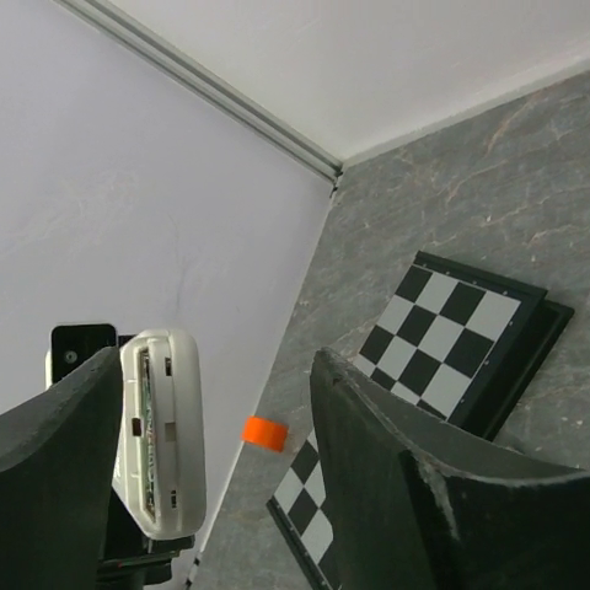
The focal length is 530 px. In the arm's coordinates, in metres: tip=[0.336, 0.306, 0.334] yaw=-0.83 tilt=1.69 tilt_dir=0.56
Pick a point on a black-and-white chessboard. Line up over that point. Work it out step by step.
Black-and-white chessboard: pixel (468, 326)
Where the gripper would land: (216, 356)
Offset right in the picture ≈ -0.036 m (as if seen from straight overhead; perspective puts the point's pixel right of the landing spot)
Offset up in the picture ≈ 0.225 m
Picture right, in the arm's axes = (cos(yaw), sin(yaw)) = (cos(-0.83), sin(-0.83)) = (0.675, -0.738)
Picture up, in the arm's axes = (-sin(yaw), cos(yaw)) = (0.738, 0.675)
Move = offset right × picture right + offset up × picture up = -0.036 × (0.675, -0.738) + 0.225 × (0.738, 0.675) = (0.142, 0.178) m
Goal = tip + move = (0.336, 0.306) + (0.142, 0.178) = (0.478, 0.484) m
Distance to move = √(0.142² + 0.178²) = 0.228 m
Lined up before moving (within 0.02 m)? 0.228 ≥ 0.02, so no
